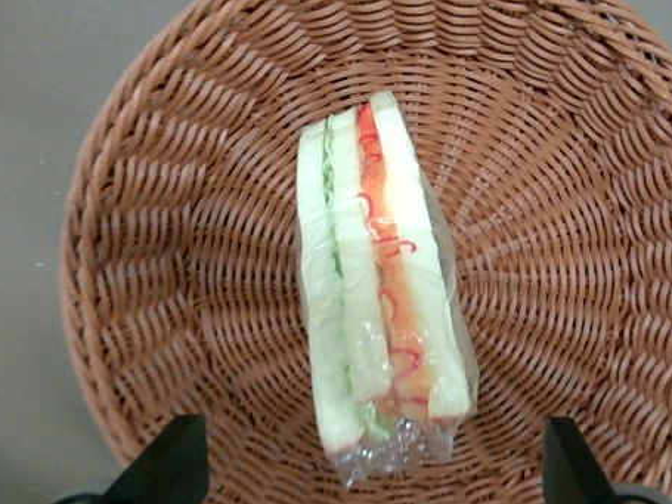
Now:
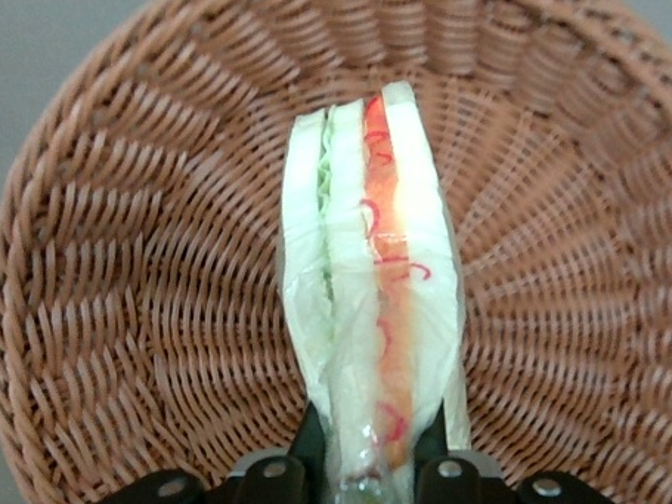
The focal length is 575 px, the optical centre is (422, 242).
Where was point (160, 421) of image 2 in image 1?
[207, 368]
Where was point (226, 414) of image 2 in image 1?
[265, 361]
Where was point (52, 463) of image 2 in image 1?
[121, 398]
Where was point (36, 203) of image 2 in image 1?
[103, 175]
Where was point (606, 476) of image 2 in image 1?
[602, 413]
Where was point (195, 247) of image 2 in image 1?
[236, 214]
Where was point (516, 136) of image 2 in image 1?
[518, 110]
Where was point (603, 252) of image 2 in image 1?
[597, 212]
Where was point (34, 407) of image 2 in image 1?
[105, 350]
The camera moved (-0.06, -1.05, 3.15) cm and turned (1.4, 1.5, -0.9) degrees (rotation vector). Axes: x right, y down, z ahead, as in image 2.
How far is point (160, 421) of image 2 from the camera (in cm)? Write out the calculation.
In image 1: (207, 368)
Lens distortion: small
Corrected for the turn = (207, 368) rotated by (-1.4, -1.5, 0.9) degrees = (186, 381)
Parallax in y = 381 - 421 = -40 px
Pixels from centre = 381 - 242 = 139 px
Depth = (focal length * move down - pixels from centre * move ahead) / parallax = (575 * (-1.05) - 139 * 3.15) / (-40) = (-603.75 - 437.85) / (-40) = -1041.6 / (-40) = 26.0 cm
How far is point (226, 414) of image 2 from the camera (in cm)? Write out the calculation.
In image 1: (265, 361)
Lens distortion: small
Corrected for the turn = (265, 361) rotated by (-1.4, -1.5, 0.9) degrees = (246, 374)
Parallax in y = 374 - 414 = -40 px
Pixels from centre = 374 - 242 = 132 px
Depth = (focal length * move down - pixels from centre * move ahead) / parallax = (575 * (-1.05) - 132 * 3.15) / (-40) = (-603.75 - 415.8) / (-40) = -1019.55 / (-40) = 25.5 cm
